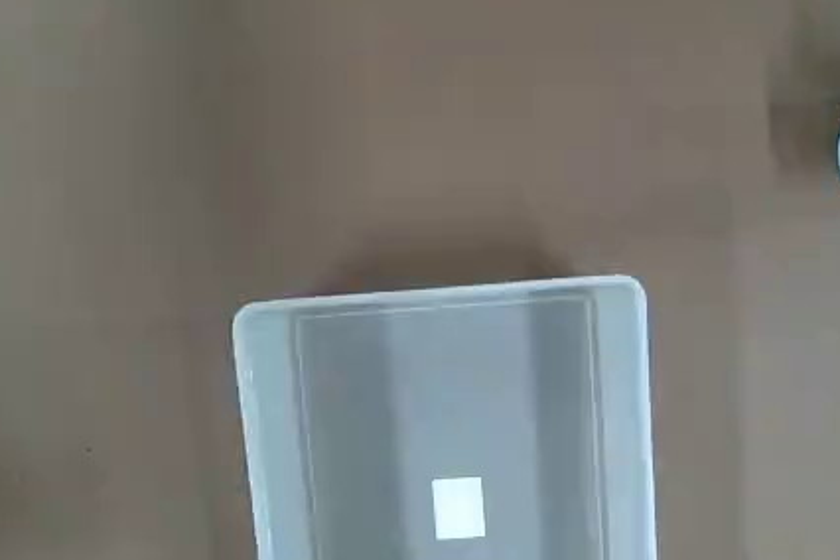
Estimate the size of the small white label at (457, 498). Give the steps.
Actual size: about 4.5 cm
Edges: (456, 477), (460, 538)
Apparent size = sqrt((460 - 456)^2 + (538 - 477)^2) = 61 px
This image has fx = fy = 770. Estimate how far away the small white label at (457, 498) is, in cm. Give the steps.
Distance = focal length * actual size / apparent size = 770 * 4.5 / 61 = 56.8 cm
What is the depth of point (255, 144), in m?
0.523
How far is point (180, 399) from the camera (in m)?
0.544
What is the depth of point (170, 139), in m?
0.524
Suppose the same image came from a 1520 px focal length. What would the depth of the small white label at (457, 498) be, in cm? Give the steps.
Distance = focal length * actual size / apparent size = 1520 * 4.5 / 61 = 112.1 cm
